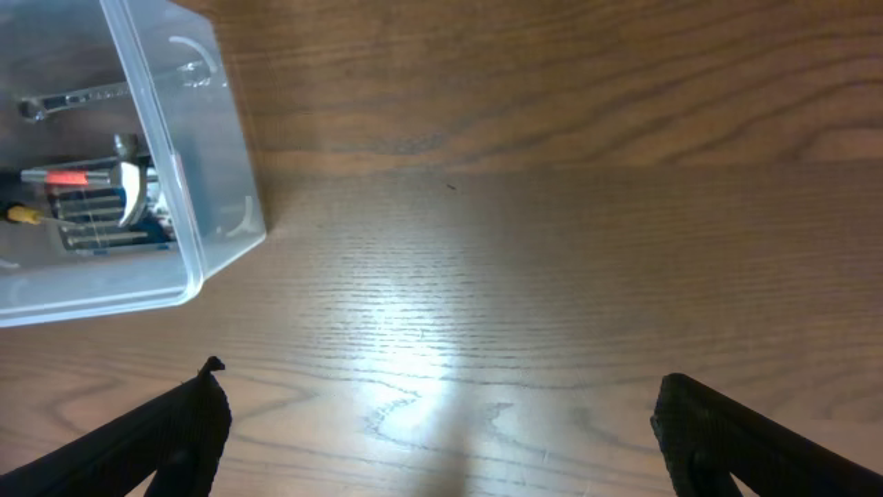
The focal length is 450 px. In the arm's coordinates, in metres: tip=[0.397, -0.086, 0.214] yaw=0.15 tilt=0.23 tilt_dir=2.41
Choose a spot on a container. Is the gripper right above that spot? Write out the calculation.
Container: pixel (77, 43)
Where the gripper would land: (487, 217)
Gap right in the picture ≈ -0.304 m
Gap up in the picture ≈ 0.120 m
Picture right, in the arm's axes = (cos(yaw), sin(yaw)) = (cos(0.15), sin(0.15)) = (0.989, 0.149)
Picture up, in the arm's axes = (-sin(yaw), cos(yaw)) = (-0.149, 0.989)
Move = gap right × picture right + gap up × picture up = -0.304 × (0.989, 0.149) + 0.120 × (-0.149, 0.989) = (-0.319, 0.073) m
New position = tip + move = (0.397, -0.086) + (-0.319, 0.073) = (0.078, -0.013) m
Distance to move = √((-0.319)² + 0.073²) = 0.327 m
Lined up (within 0.02 m)? 0.327 ≥ 0.02, so no
